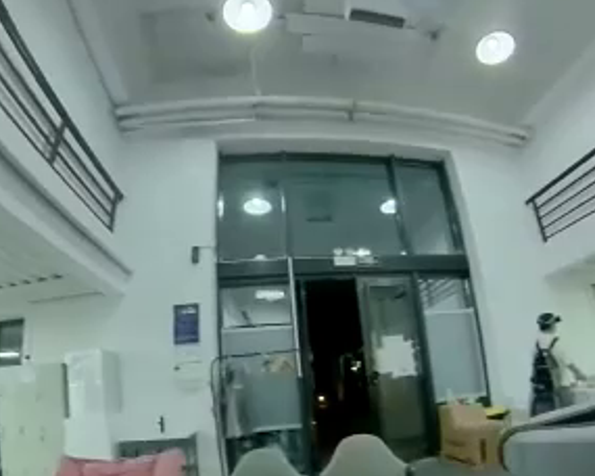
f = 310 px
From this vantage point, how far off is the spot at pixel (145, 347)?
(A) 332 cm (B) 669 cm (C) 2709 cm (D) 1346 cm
A
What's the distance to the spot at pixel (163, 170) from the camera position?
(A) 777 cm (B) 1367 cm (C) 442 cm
C
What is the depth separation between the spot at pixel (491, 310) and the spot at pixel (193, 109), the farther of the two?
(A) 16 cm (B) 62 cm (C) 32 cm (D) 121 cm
B
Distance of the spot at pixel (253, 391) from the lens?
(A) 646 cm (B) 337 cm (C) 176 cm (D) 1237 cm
B
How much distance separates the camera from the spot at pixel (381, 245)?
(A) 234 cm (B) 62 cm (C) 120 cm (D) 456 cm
D
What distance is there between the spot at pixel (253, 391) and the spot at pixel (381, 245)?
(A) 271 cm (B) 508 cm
A
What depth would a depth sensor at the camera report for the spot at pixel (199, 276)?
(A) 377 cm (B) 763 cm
A
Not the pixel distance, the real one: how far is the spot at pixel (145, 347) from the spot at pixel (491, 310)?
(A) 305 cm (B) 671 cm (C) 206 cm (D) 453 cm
D
